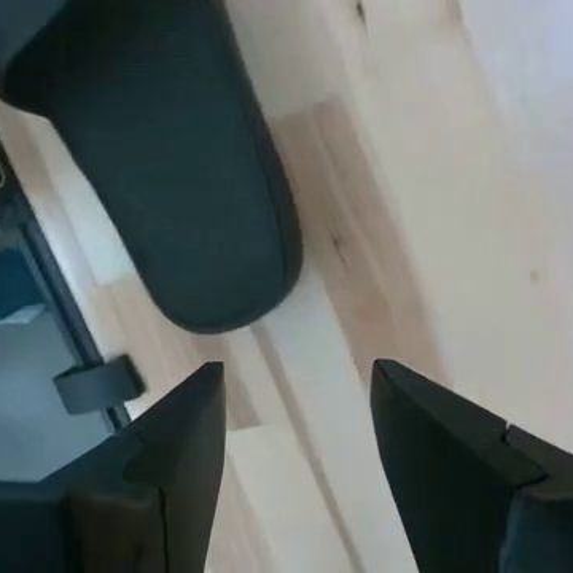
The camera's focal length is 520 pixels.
I need to move sideways to line up with the black slide near (x=120, y=66), and the move is 6.4 centimeters to the left.
Projected onto the approach axis, the distance from the fingertips to the black slide near (x=120, y=66) comes to 12.8 centimeters.
In the end effector frame, the vertical misalignment between the approach axis and the black slide near (x=120, y=66) is 6.7 centimeters up.
